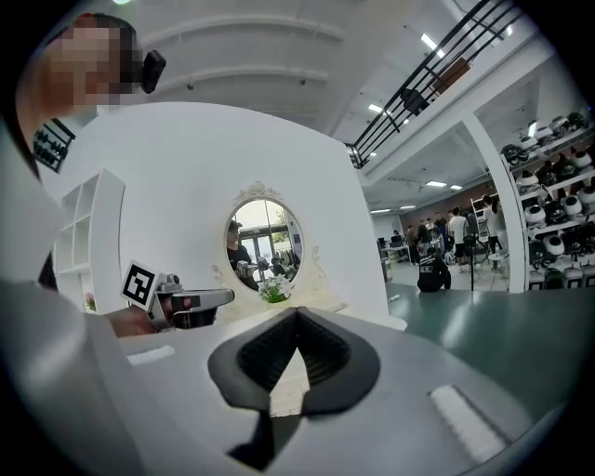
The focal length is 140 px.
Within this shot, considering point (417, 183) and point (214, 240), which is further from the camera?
point (417, 183)

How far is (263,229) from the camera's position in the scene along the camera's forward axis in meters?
0.818

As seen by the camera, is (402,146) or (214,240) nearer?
(214,240)

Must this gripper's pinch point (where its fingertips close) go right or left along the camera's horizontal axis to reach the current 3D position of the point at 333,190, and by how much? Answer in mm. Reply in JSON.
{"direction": "right", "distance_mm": 263}

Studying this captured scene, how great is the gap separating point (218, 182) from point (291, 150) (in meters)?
0.567

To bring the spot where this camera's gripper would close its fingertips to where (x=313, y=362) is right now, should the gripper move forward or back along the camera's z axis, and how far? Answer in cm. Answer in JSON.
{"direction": "back", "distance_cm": 2.7}

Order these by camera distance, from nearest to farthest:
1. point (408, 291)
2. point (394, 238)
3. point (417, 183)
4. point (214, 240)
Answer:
point (214, 240) < point (408, 291) < point (417, 183) < point (394, 238)

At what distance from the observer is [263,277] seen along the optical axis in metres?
0.764

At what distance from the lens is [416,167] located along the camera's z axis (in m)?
2.472

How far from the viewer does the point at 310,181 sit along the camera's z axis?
3.054 feet

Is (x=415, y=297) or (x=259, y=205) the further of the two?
(x=415, y=297)

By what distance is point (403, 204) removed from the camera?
4802mm

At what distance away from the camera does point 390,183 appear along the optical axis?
3165 mm

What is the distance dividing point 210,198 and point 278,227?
439 millimetres

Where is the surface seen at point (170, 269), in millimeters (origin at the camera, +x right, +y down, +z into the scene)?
(-685, 170, 591)

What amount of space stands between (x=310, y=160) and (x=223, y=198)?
2.194 ft

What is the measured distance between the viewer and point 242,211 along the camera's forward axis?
0.794 meters

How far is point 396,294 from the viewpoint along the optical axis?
232.5 centimetres

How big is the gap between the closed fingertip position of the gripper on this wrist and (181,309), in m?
0.228

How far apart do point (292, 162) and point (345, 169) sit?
1.497 ft

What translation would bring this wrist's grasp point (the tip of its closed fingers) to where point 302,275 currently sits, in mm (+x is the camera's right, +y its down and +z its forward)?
(32, 169, 691)

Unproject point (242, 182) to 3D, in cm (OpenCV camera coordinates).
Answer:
(-34.2, -33.5, 79.2)

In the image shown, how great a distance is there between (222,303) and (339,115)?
5.369 metres

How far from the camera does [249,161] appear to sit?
830 millimetres

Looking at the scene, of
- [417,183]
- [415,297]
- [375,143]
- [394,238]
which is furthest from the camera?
[394,238]

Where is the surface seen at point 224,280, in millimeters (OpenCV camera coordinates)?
(-394, 230, 685)

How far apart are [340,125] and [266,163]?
493.3 centimetres
